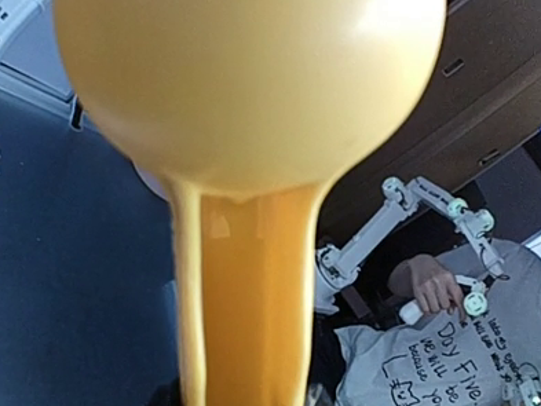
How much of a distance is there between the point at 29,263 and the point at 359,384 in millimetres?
691

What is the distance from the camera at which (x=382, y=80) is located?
64 millimetres

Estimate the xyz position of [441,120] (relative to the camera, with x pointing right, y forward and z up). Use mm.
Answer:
(997, 2547, 465)

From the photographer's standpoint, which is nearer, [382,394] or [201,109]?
[201,109]

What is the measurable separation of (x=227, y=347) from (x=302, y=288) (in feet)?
0.052

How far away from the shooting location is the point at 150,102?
0.062 metres

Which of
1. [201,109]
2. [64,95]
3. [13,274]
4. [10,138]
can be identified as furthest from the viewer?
[64,95]

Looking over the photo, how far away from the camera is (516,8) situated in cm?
235.3

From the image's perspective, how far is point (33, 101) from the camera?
0.682m

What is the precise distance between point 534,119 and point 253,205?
9.761ft

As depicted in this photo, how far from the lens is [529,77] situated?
224.0cm

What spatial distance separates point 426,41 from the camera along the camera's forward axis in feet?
0.224

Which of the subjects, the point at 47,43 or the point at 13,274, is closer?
the point at 13,274

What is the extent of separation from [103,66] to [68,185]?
65.3 cm

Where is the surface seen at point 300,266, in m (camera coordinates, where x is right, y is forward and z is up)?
(0.005, 0.073, -0.010)

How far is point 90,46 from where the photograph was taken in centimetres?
6.1

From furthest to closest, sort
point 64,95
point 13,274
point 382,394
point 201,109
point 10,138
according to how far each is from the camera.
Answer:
point 382,394 > point 64,95 > point 10,138 > point 13,274 > point 201,109

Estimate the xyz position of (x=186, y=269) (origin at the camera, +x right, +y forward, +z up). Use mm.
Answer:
(-13, 71, -10)

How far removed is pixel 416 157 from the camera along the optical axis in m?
2.593

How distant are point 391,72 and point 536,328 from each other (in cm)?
91.8

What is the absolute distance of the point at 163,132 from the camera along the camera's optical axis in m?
0.063

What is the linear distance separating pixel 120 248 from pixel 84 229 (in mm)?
66

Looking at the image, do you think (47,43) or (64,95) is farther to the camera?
(64,95)
